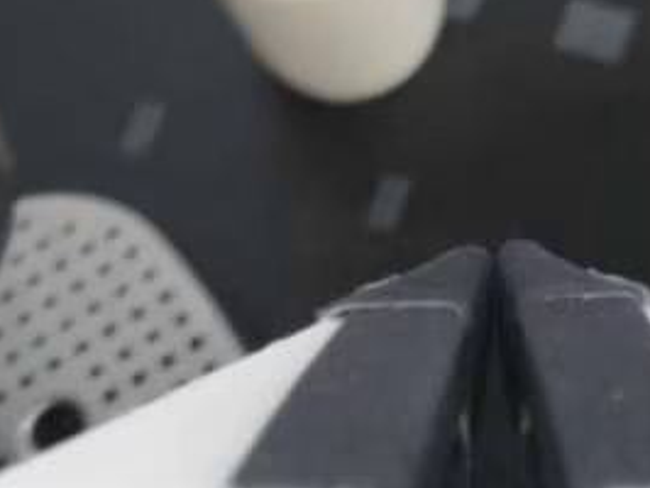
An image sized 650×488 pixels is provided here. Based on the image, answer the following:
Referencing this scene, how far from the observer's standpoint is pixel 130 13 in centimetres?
51.8

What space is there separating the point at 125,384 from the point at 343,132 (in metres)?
0.10

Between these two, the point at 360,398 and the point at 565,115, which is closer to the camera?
the point at 360,398

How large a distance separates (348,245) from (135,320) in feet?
0.22

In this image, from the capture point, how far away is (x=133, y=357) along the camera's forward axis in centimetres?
45.1

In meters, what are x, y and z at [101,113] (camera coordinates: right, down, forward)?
(-0.070, -0.042, 0.506)

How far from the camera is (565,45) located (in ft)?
1.59

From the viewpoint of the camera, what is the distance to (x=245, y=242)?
480mm

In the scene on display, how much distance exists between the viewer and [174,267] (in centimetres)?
45.9

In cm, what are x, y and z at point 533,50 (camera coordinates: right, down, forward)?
(6.5, -6.1, 48.6)

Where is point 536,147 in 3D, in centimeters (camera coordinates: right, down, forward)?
(6.5, -3.0, 47.5)

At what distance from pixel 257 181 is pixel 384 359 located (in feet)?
1.30

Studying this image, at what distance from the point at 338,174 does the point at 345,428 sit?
0.41m

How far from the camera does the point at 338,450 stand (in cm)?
7.6

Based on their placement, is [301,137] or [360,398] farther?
[301,137]

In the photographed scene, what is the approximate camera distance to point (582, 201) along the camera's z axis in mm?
466

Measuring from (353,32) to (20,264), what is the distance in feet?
0.39

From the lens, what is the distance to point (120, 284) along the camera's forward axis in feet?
1.51

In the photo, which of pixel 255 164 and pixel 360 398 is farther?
pixel 255 164

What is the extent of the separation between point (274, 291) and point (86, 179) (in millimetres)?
73

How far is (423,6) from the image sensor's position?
0.46 meters
